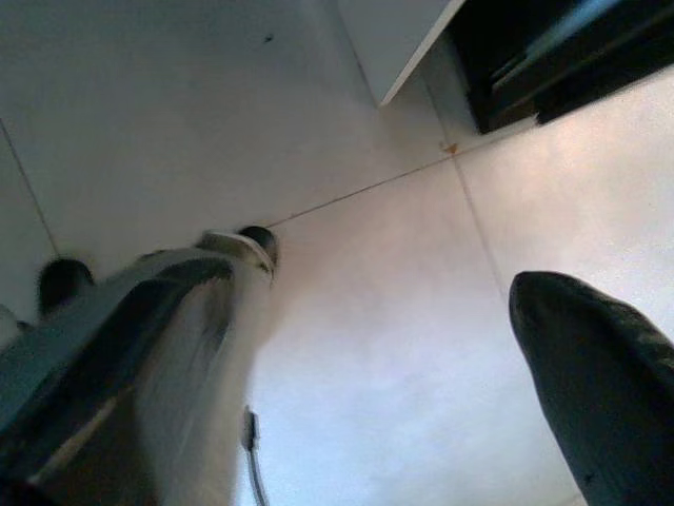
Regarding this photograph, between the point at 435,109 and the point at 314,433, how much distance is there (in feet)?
1.70

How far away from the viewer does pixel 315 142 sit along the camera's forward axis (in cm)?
61.0

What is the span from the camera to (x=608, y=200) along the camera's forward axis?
0.68 m

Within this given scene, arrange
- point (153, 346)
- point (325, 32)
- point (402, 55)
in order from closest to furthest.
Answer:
point (153, 346) < point (402, 55) < point (325, 32)

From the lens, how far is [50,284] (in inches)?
22.38

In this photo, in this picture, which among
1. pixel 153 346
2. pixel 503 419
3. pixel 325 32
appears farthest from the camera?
pixel 503 419

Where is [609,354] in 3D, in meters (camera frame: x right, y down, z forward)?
(0.043, 0.017, 0.067)

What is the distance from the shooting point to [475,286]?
25.73 inches

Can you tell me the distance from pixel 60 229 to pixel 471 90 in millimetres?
608

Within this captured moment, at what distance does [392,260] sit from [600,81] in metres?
0.34

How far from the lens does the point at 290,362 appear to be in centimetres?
63.1

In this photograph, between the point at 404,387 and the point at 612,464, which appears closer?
the point at 612,464

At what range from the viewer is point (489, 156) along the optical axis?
2.104ft

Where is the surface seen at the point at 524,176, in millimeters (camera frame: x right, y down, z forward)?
(288, -109, 653)

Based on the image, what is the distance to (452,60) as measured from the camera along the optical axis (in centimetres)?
61.9

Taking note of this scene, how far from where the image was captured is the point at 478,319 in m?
0.66

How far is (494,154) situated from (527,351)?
0.60 metres

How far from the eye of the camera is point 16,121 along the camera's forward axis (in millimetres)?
567

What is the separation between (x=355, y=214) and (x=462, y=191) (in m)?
0.17

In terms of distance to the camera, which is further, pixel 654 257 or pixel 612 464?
pixel 654 257

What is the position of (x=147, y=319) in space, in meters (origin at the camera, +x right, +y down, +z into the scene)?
(-0.030, 0.011, 0.067)

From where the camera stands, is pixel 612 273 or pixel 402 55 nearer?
pixel 402 55

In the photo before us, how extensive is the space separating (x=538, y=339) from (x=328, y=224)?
53.7 centimetres
